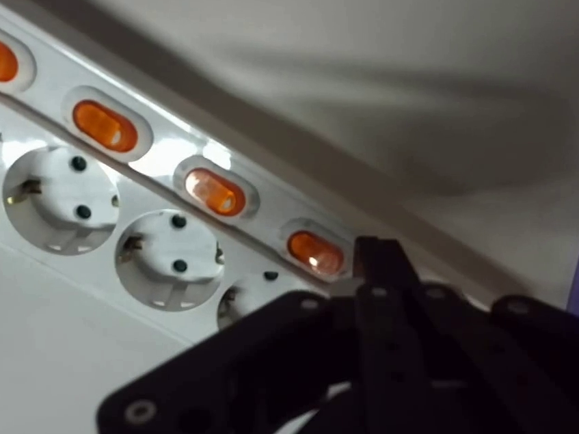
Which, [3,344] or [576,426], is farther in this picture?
[3,344]

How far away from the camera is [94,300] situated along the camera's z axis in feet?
0.754

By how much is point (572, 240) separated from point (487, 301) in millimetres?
46

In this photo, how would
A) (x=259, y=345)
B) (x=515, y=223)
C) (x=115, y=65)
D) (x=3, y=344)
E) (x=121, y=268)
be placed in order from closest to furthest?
(x=259, y=345), (x=115, y=65), (x=121, y=268), (x=515, y=223), (x=3, y=344)

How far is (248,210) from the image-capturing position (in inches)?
6.98

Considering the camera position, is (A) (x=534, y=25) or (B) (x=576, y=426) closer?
(B) (x=576, y=426)

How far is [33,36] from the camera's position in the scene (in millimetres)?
156

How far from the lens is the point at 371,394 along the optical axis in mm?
83

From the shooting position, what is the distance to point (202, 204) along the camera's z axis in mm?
177

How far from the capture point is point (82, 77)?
0.161m

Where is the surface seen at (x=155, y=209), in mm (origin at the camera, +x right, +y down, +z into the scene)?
(-47, -3, 176)

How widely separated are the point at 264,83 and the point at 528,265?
0.464ft

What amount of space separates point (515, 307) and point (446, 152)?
10.0cm

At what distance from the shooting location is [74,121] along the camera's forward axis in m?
0.166

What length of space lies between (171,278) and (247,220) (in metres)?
0.042

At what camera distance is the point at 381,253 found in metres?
0.153

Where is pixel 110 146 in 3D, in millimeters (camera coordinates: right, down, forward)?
(-60, -24, 169)

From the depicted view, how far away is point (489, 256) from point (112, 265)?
0.159 meters

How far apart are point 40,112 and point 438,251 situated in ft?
0.549

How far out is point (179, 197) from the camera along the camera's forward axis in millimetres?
177

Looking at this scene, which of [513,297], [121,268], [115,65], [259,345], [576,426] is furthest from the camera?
[121,268]

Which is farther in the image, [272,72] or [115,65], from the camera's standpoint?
[272,72]

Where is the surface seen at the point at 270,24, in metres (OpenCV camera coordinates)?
(-0.007, -0.072, 0.189)
